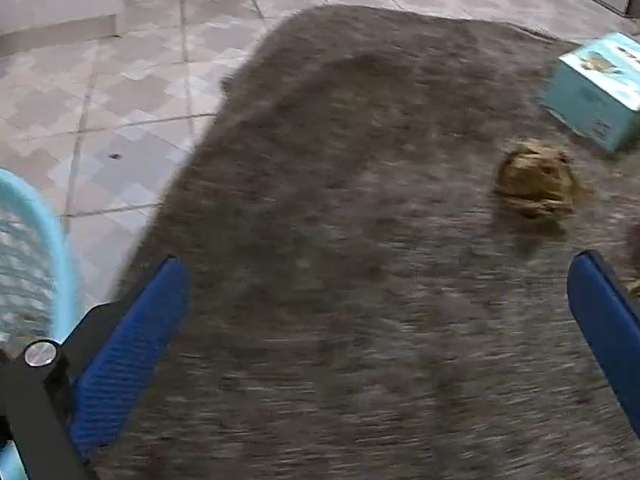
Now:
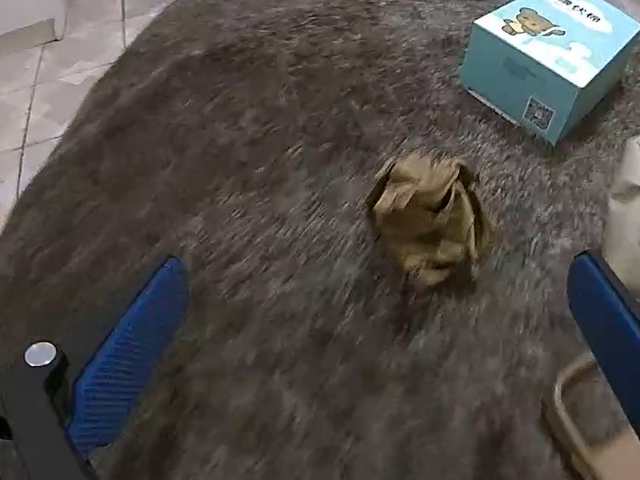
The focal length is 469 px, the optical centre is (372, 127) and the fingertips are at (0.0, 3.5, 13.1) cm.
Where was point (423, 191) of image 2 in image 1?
[543, 158]
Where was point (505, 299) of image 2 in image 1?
[583, 243]
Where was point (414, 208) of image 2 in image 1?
[538, 168]
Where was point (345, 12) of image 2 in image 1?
[454, 41]
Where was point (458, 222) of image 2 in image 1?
[558, 185]
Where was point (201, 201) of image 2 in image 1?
[371, 163]
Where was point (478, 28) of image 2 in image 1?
[563, 63]
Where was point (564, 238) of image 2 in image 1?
[618, 213]
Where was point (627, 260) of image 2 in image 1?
out of view
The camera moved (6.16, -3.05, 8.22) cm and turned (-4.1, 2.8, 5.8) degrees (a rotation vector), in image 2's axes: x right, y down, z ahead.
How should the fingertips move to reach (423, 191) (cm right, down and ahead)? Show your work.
Match in image 1: (543, 158)
Lens distortion: too large to triangulate
Depth ≈ 16.0 cm
Right of the camera = (x − centre x) × depth ÷ focal length = (423 − 372) × 16.0 ÷ 469 = 1.7 cm
Down from the camera = (y − centre y) × depth ÷ focal length = (191 − 127) × 16.0 ÷ 469 = 2.2 cm
From the fingertips = (right, down, depth) − fingertips = (1.7, 2.2, 16.0) − (0.0, 3.5, 13.1) = (1.7, -1.3, 2.9) cm
If I closed now, would that point be between the fingertips? no
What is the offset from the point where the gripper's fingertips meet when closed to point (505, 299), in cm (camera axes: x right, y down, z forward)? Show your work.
Match in image 1: (583, 243)
Lens distortion: noticeable, but triangulation still works here
Without the rotation = (583, 243) rotated by (4.1, -2.8, -5.8) degrees = (562, 186)
Disparity in y = 186 − 299 = -113 px
Pixels from centre = 186 − 127 = 59 px
Depth = (focal length × move down − pixels from centre × move ahead) ÷ disparity = (469 × (-3.05) − 59 × 8.22) ÷ (-113) = (-1430.45 − 484.98) ÷ (-113) = -1915.43 ÷ (-113) = 17.0 cm
Right of the camera ≈ 5.2 cm
Down from the camera ≈ 6.7 cm
From the fingertips = (right, down, depth) − fingertips = (5.2, 6.7, 17.0) − (0.0, 3.5, 13.1) = (5.2, 3.2, 3.9) cm
If I closed now, would that point be between the fingertips? no
